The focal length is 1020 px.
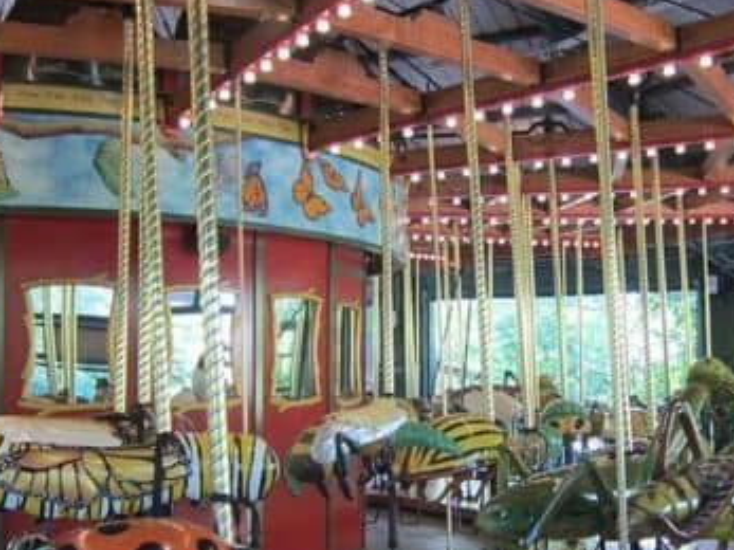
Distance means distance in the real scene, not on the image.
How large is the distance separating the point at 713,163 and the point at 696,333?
27.3ft

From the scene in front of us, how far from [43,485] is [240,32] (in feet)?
12.7

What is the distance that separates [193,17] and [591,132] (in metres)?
5.77

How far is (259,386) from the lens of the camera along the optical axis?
7.27 meters

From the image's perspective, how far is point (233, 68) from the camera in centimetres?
610

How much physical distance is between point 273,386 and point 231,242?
1.09 meters

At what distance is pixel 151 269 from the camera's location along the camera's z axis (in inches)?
121

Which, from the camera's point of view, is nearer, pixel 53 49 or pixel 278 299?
pixel 53 49

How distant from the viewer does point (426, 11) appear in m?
6.08

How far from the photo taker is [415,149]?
384 inches

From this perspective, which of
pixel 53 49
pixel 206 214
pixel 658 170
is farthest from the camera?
pixel 658 170

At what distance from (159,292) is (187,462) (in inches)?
27.6

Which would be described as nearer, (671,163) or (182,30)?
(182,30)

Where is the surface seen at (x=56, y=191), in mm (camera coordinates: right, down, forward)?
(-1933, -514, 6467)

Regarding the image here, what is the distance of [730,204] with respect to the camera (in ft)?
37.7

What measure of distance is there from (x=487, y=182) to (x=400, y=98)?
3.57m

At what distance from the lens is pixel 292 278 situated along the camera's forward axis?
7.60 meters

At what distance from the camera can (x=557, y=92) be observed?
6344 millimetres

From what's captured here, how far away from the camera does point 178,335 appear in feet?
23.5

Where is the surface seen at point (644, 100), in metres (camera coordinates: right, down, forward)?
(2.78, -1.74, 10.25)

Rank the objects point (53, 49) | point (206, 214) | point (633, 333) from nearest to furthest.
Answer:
point (206, 214), point (53, 49), point (633, 333)

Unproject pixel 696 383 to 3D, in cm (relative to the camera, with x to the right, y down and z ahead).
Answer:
(157, 52, 477)

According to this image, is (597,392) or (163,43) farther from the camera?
(597,392)
